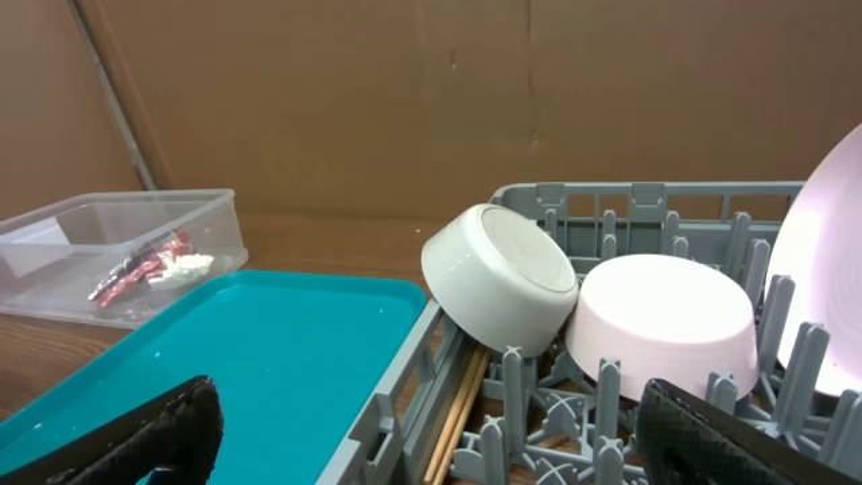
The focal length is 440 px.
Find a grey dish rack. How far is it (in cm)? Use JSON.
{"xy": [384, 450], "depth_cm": 21.2}
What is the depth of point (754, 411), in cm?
27.6
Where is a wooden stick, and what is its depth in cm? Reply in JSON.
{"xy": [459, 398], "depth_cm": 29.9}
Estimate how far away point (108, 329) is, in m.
0.508
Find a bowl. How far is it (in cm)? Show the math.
Position in the image: (499, 271)
Endpoints: (448, 225), (556, 333)
Apparent size = √((556 − 448)² + (333 − 225)²) = 153 px
Physical size ≈ 10.0 cm
Distance from the camera = focal length × physical size ÷ apparent size = 440 × 10.0 ÷ 153 = 28.8 cm
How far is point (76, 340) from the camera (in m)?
0.495
